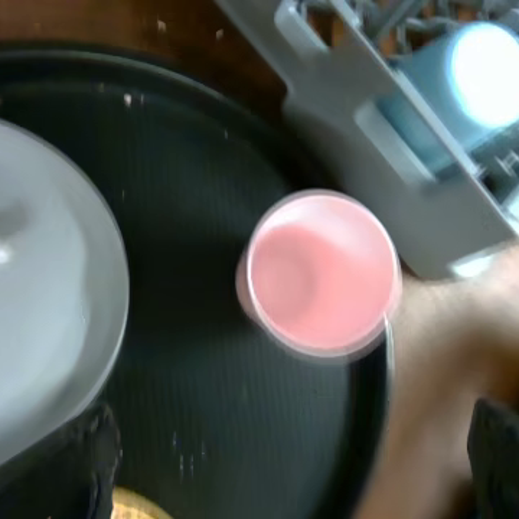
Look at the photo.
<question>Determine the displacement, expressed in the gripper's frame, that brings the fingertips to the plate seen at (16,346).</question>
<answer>left by 15.2cm, down by 8.1cm, forward by 13.5cm</answer>
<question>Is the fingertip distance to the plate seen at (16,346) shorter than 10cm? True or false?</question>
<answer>false</answer>
